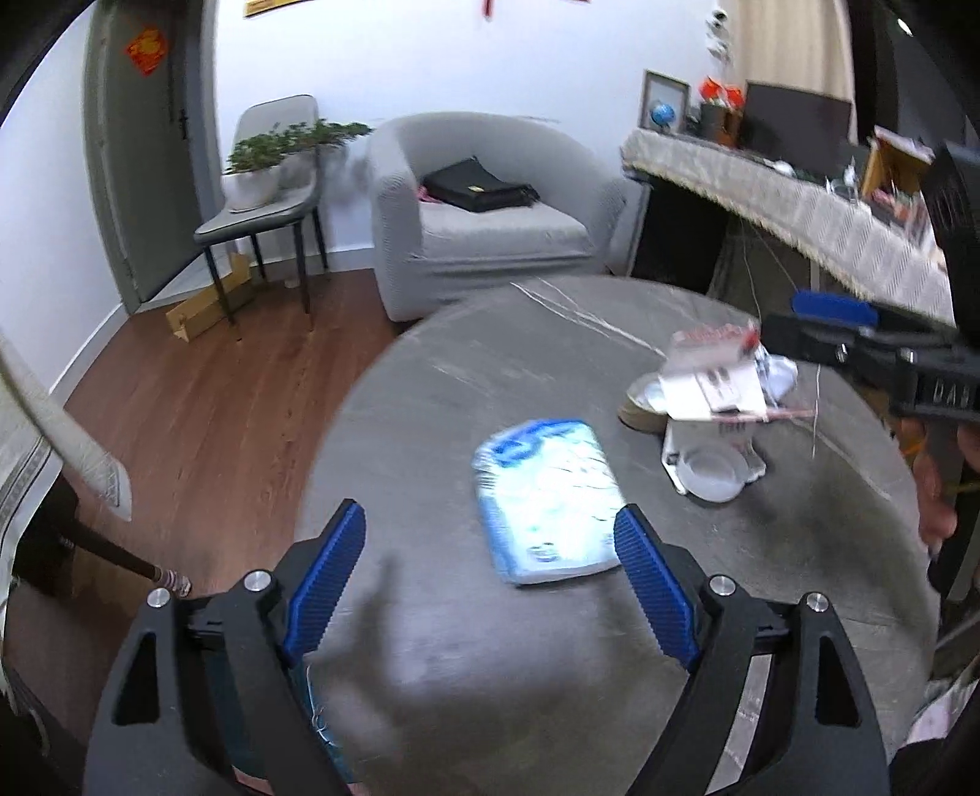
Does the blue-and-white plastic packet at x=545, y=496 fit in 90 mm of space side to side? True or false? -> true
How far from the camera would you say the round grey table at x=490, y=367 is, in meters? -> 0.238 m
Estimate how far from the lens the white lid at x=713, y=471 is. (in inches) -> 6.7 in
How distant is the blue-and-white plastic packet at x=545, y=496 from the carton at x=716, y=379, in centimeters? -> 12.5 cm
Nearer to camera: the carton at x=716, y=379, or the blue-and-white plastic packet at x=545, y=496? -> the blue-and-white plastic packet
